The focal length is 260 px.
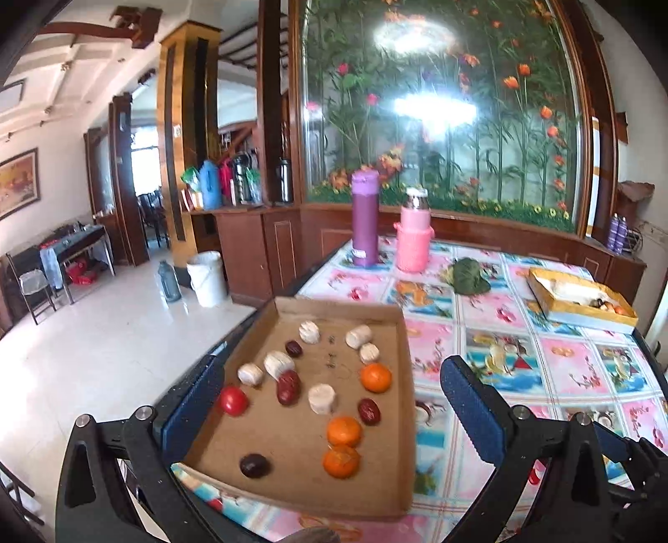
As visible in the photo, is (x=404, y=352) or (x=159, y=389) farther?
(x=159, y=389)

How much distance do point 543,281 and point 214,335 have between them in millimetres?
1752

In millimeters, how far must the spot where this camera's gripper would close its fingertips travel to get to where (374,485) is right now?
160

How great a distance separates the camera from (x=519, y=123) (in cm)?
94.7

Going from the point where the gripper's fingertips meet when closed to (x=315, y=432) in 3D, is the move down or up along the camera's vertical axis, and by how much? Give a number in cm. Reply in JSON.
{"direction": "down", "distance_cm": 12.1}

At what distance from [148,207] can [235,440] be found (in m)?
4.564

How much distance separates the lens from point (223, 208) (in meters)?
1.665

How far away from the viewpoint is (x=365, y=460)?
200mm

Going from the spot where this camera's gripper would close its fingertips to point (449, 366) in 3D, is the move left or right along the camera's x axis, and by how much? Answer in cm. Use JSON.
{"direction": "right", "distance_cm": 5.1}

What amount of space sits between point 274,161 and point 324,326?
1.528 meters

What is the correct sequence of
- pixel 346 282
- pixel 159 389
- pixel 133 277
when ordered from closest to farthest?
pixel 346 282
pixel 159 389
pixel 133 277

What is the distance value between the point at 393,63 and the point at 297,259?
4.641 feet

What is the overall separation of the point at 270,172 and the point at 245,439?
165.7 cm

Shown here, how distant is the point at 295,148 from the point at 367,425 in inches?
61.03

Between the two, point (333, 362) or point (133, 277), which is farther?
point (133, 277)

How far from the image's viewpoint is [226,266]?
5.929 ft

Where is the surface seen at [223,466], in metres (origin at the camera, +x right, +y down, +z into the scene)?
(-0.108, 0.182, 0.186)

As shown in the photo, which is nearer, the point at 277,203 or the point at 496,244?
the point at 496,244

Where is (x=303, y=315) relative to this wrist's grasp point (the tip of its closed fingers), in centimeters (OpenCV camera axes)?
(-4.8, 2.1, 28.6)

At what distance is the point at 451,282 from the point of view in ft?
1.657

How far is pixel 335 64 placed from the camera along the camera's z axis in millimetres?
1149

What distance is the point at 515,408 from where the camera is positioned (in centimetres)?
6.2

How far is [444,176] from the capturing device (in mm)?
1282

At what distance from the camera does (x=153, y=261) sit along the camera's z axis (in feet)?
9.732

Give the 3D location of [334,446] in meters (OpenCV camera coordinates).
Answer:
(0.002, 0.158, 0.208)

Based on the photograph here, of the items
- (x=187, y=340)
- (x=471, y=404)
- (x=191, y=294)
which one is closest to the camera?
(x=471, y=404)

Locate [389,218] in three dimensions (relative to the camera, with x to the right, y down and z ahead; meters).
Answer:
(0.316, -0.349, 1.385)
